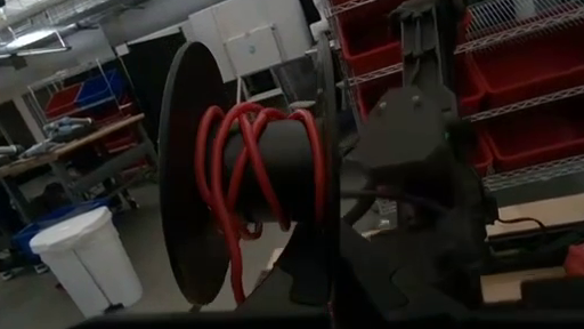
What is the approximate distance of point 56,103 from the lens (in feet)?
15.39

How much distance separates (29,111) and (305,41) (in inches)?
156.26

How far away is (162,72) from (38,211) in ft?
5.89

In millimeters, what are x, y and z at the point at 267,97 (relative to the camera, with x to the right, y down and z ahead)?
(-337, -920, 5147)

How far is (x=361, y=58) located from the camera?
1698 millimetres

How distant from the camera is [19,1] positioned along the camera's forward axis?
492.2cm

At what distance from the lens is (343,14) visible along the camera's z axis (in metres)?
1.72

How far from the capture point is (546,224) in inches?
23.47

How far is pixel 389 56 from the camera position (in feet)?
5.50

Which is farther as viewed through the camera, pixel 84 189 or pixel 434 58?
pixel 84 189

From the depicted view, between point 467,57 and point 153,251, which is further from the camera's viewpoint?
point 153,251

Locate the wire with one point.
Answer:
[237, 267]

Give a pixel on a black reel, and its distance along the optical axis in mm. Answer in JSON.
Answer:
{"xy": [264, 170], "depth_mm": 112}

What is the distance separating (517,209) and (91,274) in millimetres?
2377

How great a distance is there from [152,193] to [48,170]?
1228mm

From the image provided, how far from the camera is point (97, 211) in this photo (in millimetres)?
2354

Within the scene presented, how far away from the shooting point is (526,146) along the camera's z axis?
1804mm

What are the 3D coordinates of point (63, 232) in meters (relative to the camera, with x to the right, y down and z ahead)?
(-1.384, 0.412, 2.237)

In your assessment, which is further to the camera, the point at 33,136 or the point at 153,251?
the point at 33,136
